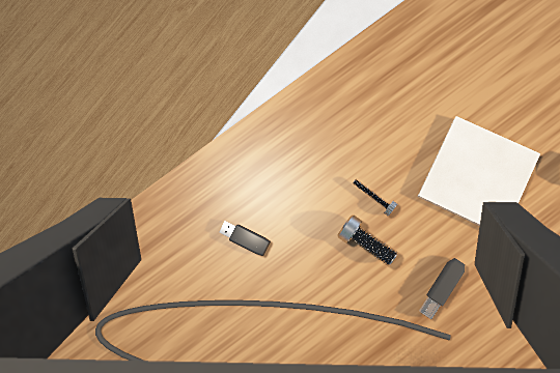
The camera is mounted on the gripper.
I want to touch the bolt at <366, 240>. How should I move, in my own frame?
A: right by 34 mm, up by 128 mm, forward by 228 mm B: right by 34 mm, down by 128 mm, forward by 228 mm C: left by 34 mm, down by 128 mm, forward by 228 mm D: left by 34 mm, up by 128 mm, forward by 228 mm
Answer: B: right by 34 mm, down by 128 mm, forward by 228 mm
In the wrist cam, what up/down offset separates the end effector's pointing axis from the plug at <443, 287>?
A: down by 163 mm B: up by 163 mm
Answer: A: down by 163 mm
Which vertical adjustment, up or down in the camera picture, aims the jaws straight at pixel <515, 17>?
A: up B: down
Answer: A: up
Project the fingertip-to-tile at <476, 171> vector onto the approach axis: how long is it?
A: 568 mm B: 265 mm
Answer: B: 265 mm
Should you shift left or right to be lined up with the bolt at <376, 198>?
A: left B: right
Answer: B: right
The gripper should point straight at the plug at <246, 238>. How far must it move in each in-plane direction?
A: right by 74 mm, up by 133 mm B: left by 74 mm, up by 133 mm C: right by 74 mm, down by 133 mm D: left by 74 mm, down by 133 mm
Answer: D: left by 74 mm, down by 133 mm
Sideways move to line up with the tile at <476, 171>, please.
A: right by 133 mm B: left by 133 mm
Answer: A: right by 133 mm
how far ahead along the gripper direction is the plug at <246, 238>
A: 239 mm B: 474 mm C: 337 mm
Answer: A: 239 mm
